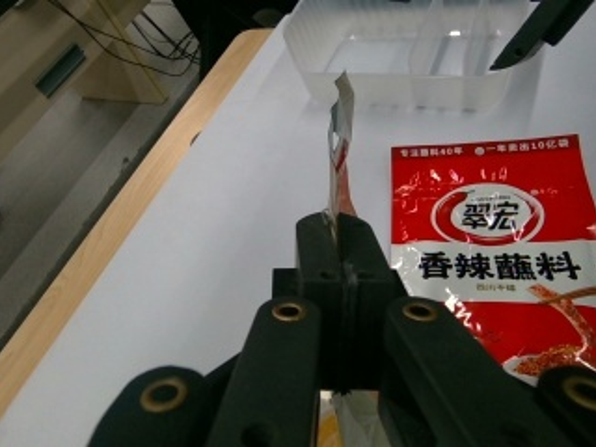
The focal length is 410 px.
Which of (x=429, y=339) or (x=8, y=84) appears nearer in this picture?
(x=429, y=339)

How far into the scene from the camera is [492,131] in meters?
0.392

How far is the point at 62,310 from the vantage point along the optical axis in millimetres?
448

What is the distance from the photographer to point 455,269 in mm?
317

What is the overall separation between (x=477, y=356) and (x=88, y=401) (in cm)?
39.1

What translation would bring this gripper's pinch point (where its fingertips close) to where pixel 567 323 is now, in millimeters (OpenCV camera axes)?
(171, 58, 156)

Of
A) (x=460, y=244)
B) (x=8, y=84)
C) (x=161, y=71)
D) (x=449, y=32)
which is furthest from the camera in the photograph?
(x=161, y=71)

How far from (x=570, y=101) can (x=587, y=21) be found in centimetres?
12.2

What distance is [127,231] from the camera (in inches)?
19.26

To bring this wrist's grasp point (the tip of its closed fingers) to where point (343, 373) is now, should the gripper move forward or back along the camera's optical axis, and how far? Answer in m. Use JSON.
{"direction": "back", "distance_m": 0.029}

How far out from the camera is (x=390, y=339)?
0.237 ft

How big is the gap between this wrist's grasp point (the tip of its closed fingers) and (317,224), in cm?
1.0

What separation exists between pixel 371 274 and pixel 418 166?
1.046 feet

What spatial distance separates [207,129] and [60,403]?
1.132 feet

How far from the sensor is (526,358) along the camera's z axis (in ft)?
0.868

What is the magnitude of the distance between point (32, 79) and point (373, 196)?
1.333 meters

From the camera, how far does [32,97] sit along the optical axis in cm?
126.9

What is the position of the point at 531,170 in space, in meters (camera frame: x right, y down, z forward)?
(0.201, -0.046, 0.351)

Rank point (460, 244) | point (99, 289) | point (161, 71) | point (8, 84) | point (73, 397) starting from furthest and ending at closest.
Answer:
point (161, 71) > point (8, 84) > point (99, 289) > point (73, 397) > point (460, 244)

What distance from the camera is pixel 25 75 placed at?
123.3cm

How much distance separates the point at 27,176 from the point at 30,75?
62.0 centimetres

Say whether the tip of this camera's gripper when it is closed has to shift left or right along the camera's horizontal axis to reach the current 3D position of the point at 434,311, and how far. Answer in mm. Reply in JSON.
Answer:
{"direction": "right", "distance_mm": 18}

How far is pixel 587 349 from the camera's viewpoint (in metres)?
0.259

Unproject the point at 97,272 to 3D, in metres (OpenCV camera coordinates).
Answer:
(-0.235, 0.058, 0.465)

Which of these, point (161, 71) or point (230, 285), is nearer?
point (230, 285)

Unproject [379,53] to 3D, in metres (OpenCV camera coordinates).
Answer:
(0.101, -0.214, 0.508)

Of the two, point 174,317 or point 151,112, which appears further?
point 151,112
